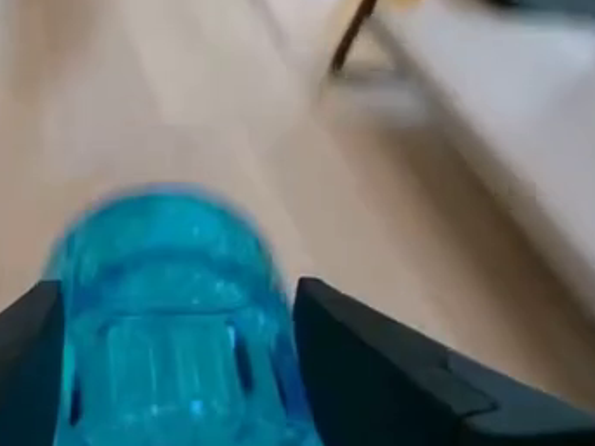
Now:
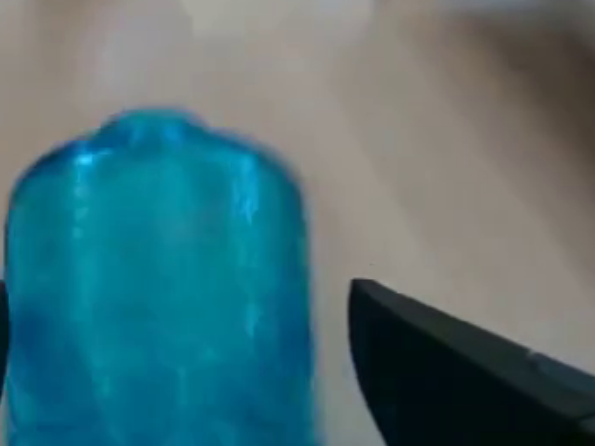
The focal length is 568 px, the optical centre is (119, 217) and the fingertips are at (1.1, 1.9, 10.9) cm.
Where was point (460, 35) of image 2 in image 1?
[374, 138]
